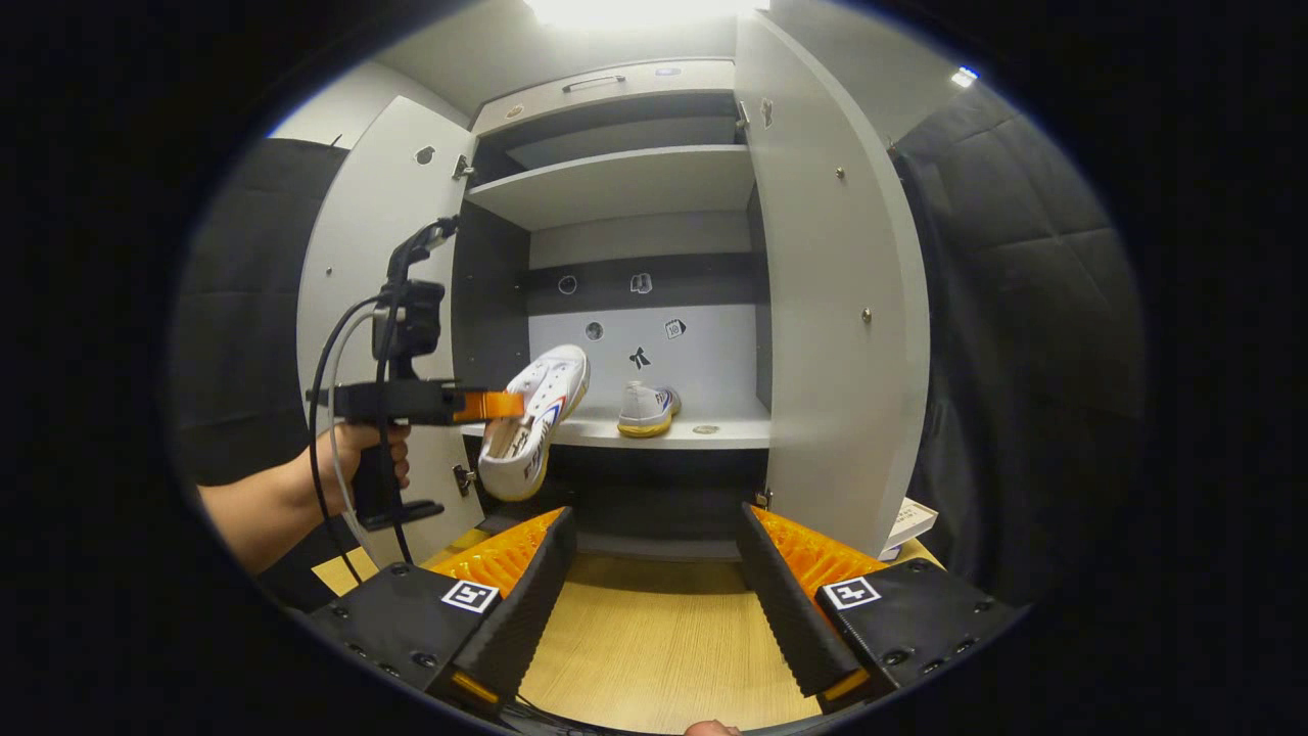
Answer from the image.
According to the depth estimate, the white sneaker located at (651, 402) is 16 inches from the camera.
